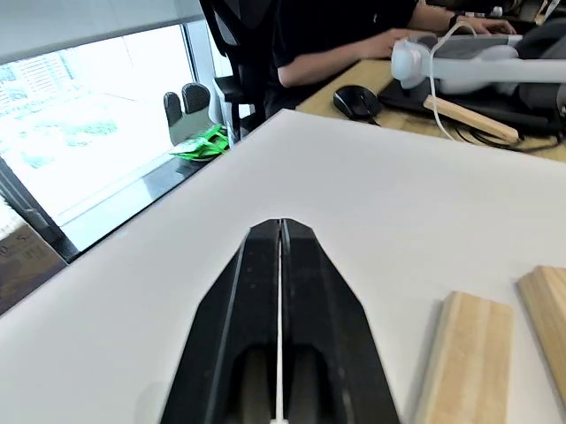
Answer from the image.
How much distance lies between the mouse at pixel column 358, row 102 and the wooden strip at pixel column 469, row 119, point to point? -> about 0.163 metres
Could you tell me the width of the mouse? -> about 0.088 metres
